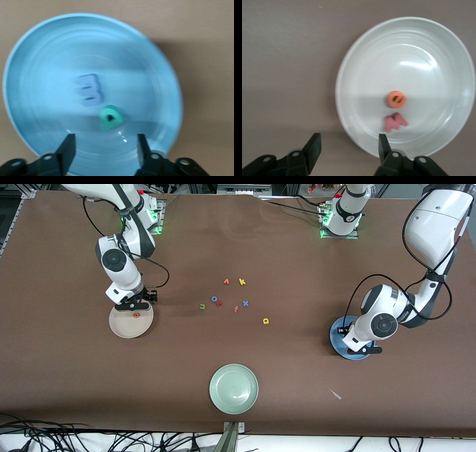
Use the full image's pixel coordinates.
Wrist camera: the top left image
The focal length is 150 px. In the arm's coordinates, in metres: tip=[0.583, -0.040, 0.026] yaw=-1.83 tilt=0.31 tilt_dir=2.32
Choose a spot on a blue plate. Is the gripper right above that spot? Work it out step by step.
Blue plate: at (35, 64)
Going straight down, the gripper lands at: (110, 128)
Error right in the picture ≈ -0.083 m
Error up in the picture ≈ 0.075 m
Picture right, in the arm's axes = (cos(yaw), sin(yaw)) = (cos(-1.83), sin(-1.83)) = (-0.256, -0.967)
Picture up, in the arm's axes = (-sin(yaw), cos(yaw)) = (0.967, -0.256)
Move = error right × picture right + error up × picture up = -0.083 × (-0.256, -0.967) + 0.075 × (0.967, -0.256) = (0.094, 0.061) m
Goal = tip + move = (0.583, -0.040) + (0.094, 0.061) = (0.677, 0.021) m
Distance to move = √(0.094² + 0.061²) = 0.112 m
Lined up (within 0.02 m)? 0.112 ≥ 0.02, so no
